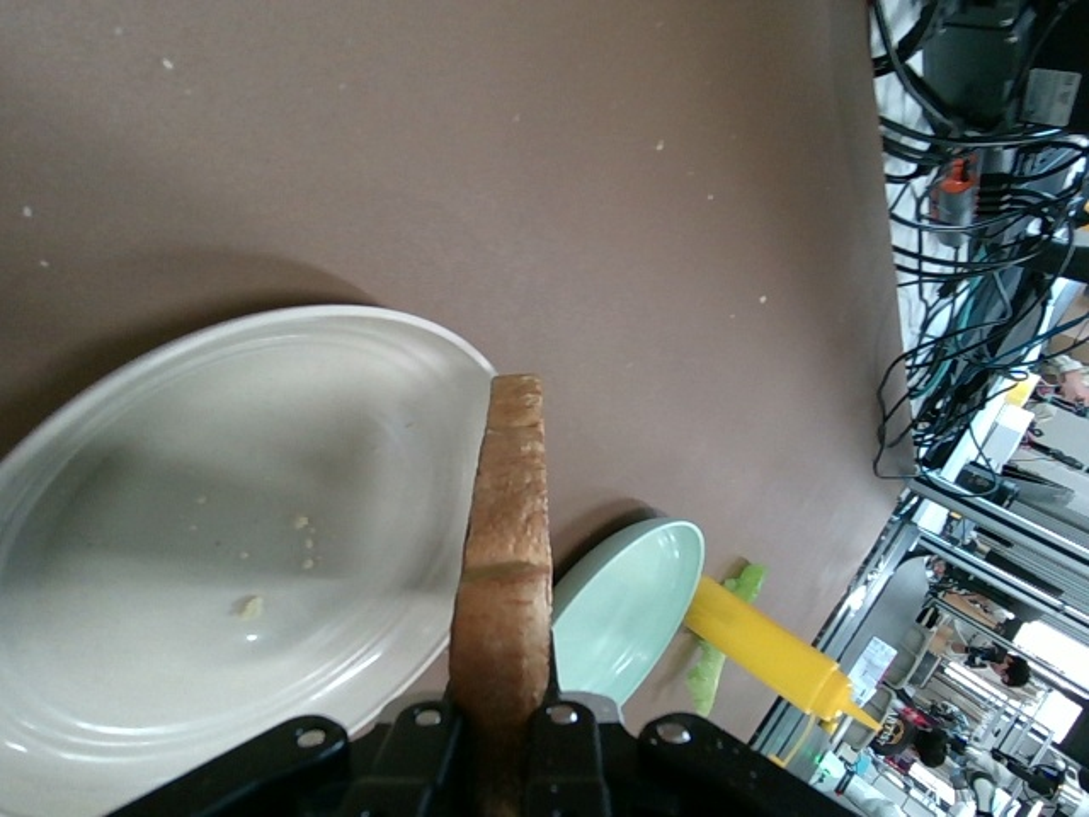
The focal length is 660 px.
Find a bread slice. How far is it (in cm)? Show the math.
Position in the image: (501, 630)
Edge pixels: (456, 595), (550, 595)
Span in pixels = 550 - 456 = 94 px
Real span ~ 1.8 cm
Distance = focal length * real span / span in pixels = 660 * 1.8 / 94 = 12.6 cm
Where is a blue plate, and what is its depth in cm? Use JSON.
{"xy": [621, 603], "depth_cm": 49.1}
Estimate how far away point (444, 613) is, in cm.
31.3
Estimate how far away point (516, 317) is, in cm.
28.1
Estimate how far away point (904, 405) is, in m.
0.927
